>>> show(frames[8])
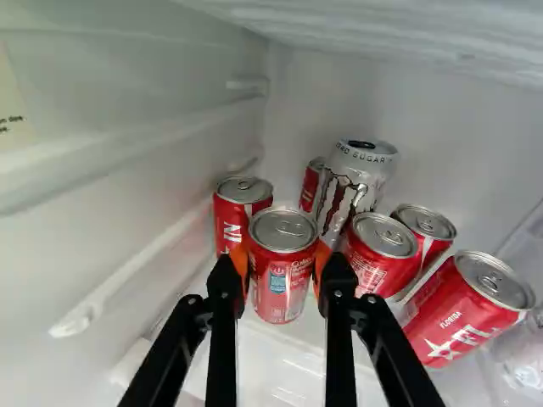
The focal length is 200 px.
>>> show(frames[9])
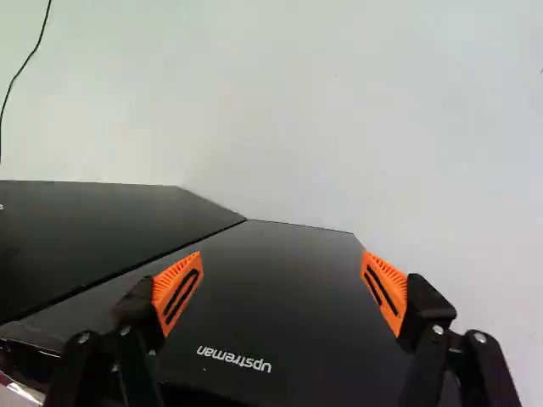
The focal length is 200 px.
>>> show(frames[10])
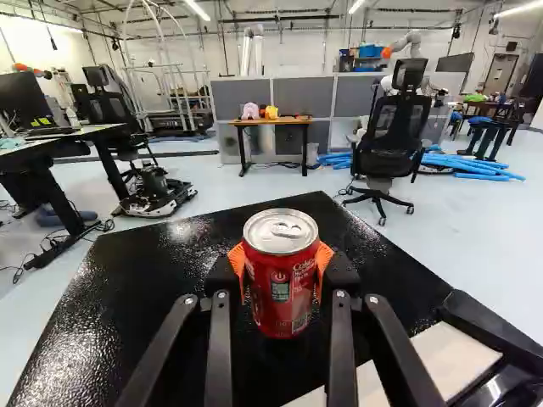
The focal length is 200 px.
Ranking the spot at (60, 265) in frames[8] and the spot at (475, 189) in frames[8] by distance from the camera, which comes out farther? the spot at (475, 189) in frames[8]
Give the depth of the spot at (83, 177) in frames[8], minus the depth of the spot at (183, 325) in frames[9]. -117 mm
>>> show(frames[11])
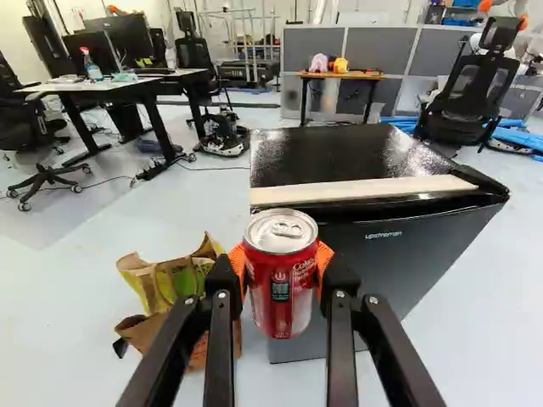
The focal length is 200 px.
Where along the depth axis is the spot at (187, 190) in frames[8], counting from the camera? 173 mm
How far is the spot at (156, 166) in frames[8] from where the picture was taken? 136 mm
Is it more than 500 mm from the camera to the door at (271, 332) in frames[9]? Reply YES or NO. NO
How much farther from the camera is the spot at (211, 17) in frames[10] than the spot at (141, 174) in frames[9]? 4503 mm
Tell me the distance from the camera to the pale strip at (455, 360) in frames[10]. 182 mm
